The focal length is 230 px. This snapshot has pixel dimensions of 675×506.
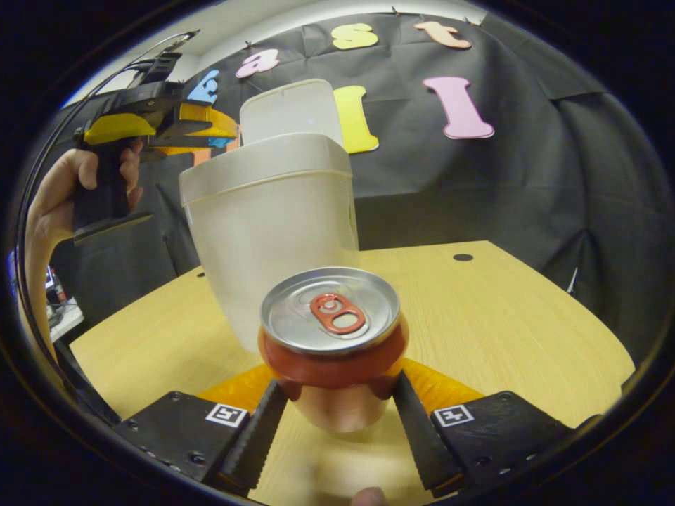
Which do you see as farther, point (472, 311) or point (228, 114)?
point (228, 114)

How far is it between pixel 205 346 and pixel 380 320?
1.203 ft

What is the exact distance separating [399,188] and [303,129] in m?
0.376

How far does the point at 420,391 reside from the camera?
86 mm

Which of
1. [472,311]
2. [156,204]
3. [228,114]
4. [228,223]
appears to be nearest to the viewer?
[228,223]

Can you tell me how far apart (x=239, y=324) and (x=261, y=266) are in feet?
0.384

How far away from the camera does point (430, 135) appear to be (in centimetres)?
53.4

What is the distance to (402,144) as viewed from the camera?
575mm

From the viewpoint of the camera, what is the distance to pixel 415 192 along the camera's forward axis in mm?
616

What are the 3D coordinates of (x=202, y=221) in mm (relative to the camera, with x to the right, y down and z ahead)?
(-157, -43, 224)

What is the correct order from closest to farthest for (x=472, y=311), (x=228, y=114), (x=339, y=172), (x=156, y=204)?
(x=339, y=172) < (x=472, y=311) < (x=228, y=114) < (x=156, y=204)

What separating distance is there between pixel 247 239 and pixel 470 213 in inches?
25.02

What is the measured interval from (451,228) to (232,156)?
641 mm

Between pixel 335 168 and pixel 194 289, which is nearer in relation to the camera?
pixel 335 168

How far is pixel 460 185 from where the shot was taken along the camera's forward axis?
1.860ft

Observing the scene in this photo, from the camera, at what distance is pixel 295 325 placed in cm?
8.1

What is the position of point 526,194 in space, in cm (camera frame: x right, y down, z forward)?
(59.4, -22.1, 49.5)

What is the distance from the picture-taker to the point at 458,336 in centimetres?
26.1

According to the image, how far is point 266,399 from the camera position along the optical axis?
8.2 centimetres

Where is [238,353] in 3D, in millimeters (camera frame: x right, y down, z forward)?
(-156, 174, 291)

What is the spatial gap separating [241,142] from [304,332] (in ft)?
3.006

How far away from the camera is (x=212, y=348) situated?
302 mm

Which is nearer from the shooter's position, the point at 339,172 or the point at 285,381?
the point at 285,381
